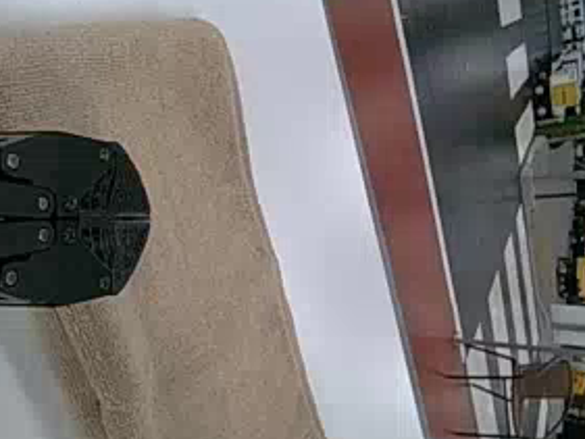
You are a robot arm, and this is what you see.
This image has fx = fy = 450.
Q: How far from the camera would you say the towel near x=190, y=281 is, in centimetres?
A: Looking through the camera, the towel near x=190, y=281 is about 29.0cm away.
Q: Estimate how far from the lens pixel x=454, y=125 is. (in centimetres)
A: Pixel x=454, y=125 lies at roughly 376.7cm from the camera.
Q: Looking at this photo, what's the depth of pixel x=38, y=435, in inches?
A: In camera coordinates, pixel x=38, y=435 has a depth of 8.9in.
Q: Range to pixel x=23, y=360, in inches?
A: Along the camera's viewing axis, pixel x=23, y=360 is 8.8in out.
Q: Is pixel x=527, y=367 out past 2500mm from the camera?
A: yes
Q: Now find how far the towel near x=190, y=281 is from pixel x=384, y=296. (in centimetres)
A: The vector from pixel x=384, y=296 to the towel near x=190, y=281 has a length of 32.0cm.
